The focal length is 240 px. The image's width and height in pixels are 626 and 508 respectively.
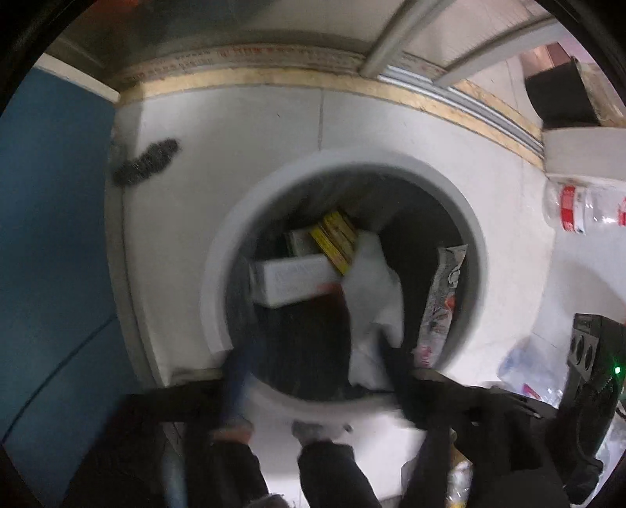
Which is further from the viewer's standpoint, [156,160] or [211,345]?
[156,160]

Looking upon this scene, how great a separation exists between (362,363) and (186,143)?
1.468ft

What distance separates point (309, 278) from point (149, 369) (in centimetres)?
46.8

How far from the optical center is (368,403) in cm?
21.0

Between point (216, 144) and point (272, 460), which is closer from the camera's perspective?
point (216, 144)

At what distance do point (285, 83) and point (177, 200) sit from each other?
0.30m

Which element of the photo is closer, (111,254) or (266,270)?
(266,270)

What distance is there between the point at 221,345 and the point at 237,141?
348 mm

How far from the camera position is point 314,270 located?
278 millimetres

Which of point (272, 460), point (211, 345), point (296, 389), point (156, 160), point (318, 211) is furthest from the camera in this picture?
point (272, 460)

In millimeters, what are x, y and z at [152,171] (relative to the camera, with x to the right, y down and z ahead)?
(-303, -175, 351)

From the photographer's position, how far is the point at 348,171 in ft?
0.61

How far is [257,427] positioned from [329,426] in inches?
8.92

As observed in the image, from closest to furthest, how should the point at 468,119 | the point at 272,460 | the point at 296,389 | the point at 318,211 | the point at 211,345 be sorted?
the point at 211,345, the point at 296,389, the point at 318,211, the point at 468,119, the point at 272,460

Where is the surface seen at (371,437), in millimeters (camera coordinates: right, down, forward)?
(187, 565, 624)

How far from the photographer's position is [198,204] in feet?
1.27

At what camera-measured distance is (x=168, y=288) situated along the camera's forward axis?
1.362 ft

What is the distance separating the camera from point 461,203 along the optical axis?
0.547ft

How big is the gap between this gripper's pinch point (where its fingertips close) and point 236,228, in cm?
9.1

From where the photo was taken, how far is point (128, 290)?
1.235 feet

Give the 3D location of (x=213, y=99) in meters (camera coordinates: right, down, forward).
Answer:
(-0.187, -0.307, 0.340)

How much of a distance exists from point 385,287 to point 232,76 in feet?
1.48

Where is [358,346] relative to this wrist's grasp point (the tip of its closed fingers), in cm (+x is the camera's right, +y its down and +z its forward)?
(4.5, 4.8, 10.1)

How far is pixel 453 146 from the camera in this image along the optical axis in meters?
0.42

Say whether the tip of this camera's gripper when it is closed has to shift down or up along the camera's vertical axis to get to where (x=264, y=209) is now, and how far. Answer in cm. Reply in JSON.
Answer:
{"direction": "up", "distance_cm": 7.7}

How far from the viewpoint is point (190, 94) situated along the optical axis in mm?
328

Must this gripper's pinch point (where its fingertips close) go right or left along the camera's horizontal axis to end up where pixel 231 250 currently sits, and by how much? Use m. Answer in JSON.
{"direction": "left", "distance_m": 0.062}
